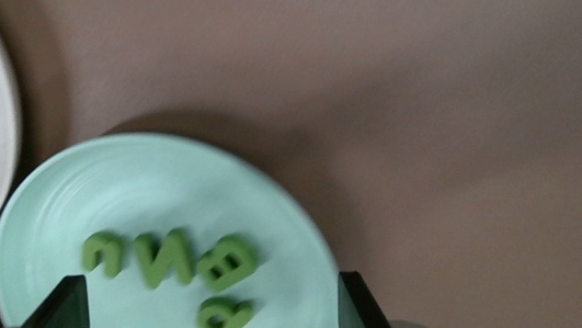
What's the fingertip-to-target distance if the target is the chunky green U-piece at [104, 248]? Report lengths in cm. ~10.9cm
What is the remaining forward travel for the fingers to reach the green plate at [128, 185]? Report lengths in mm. ~78mm
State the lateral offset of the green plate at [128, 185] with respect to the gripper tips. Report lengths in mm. left 52mm
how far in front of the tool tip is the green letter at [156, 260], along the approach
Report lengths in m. ~0.077m
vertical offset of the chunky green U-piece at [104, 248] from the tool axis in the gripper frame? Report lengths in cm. down 2.2cm
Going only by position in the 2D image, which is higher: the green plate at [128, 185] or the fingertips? the green plate at [128, 185]
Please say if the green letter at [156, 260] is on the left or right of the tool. left
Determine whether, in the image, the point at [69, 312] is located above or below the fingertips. below
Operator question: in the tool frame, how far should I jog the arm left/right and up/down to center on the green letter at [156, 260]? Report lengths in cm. left 3.8cm, down 2.7cm
